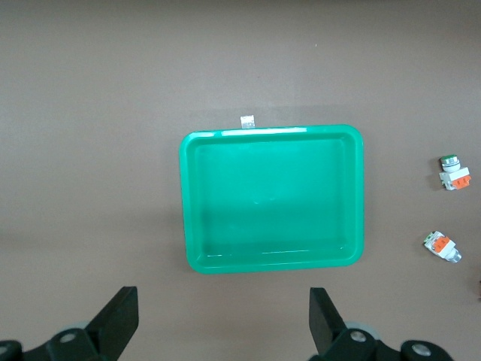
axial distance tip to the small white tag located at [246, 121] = 39 centimetres
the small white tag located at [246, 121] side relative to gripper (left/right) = right
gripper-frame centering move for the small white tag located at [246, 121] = right 2 centimetres, up 14 centimetres
